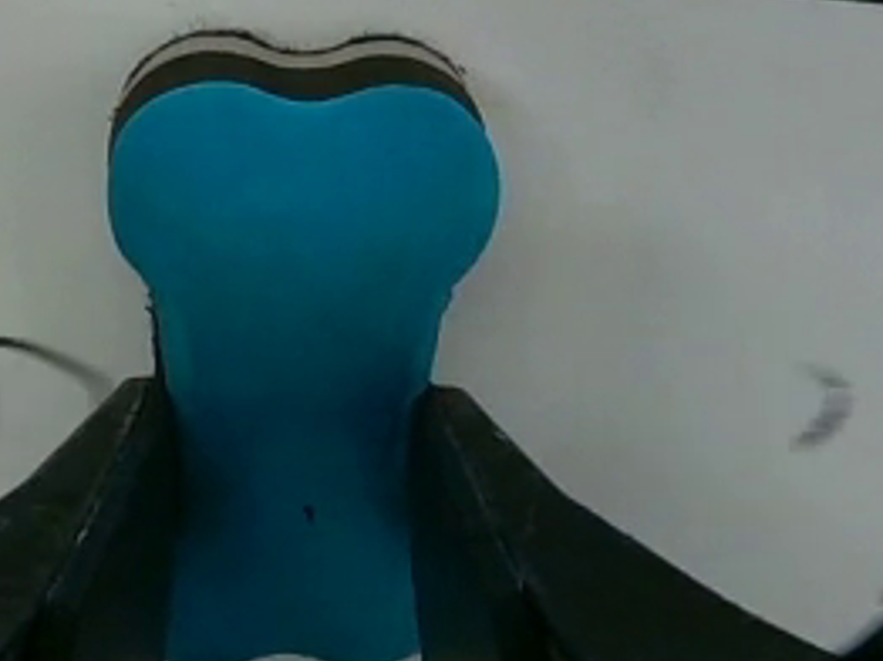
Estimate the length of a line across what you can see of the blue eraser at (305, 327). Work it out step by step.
Actual span ≈ 7.0 cm
Endpoints: (305, 48), (305, 655)
Span in pixels = 655 - 48 = 607 px
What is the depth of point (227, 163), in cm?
12.9
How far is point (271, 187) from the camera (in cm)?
13.0
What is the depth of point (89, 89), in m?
0.14
